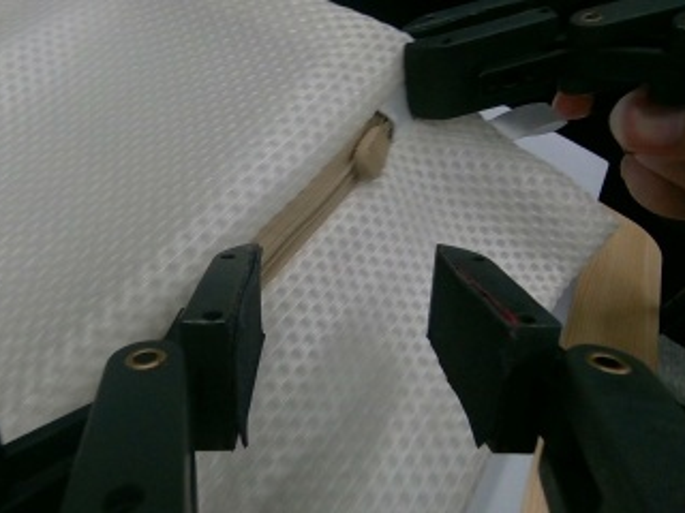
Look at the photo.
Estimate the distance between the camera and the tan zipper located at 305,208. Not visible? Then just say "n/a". 5.6 inches
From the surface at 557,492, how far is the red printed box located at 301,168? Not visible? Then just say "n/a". n/a
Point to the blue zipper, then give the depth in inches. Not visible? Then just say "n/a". n/a
